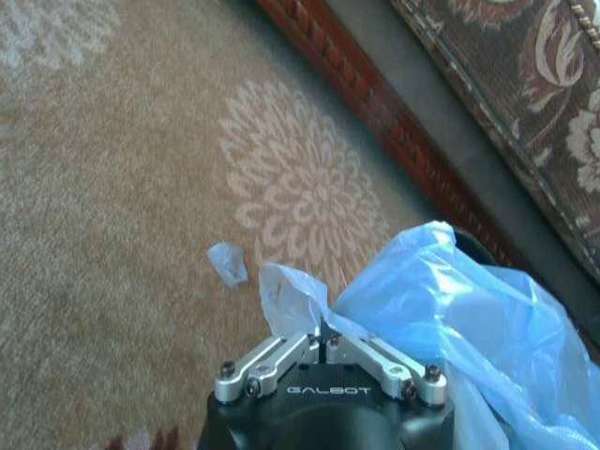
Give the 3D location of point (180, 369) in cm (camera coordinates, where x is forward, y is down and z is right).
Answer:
(31.7, 11.1, -12.9)

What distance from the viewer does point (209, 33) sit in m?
0.57

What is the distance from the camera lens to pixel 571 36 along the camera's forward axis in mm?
505

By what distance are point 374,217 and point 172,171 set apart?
0.46 metres

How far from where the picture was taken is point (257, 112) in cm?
57.3

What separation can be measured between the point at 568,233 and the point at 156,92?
88.3 centimetres

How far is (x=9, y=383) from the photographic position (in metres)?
0.23

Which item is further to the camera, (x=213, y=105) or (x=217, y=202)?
(x=213, y=105)

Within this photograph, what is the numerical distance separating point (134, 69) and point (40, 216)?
0.21m

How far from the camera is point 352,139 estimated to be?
79.7 cm

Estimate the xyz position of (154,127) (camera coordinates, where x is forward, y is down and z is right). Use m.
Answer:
(0.415, -0.103, -0.205)

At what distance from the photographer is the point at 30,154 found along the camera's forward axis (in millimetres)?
306

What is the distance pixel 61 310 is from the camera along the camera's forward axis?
0.27 metres

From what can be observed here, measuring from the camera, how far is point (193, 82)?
495 mm

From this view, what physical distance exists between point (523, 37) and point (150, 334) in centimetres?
63.8

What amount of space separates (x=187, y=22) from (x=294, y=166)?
27.2cm

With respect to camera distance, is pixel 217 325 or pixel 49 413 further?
pixel 217 325

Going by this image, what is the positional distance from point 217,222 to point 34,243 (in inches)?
7.59

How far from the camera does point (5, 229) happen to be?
270 mm

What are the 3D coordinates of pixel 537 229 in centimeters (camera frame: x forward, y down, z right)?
(80.2, 0.3, 61.9)

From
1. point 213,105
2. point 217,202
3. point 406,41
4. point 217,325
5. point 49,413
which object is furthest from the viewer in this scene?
point 406,41

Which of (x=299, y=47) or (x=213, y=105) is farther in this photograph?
(x=299, y=47)

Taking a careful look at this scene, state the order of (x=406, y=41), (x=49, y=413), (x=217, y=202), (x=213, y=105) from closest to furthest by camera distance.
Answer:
(x=49, y=413)
(x=217, y=202)
(x=213, y=105)
(x=406, y=41)
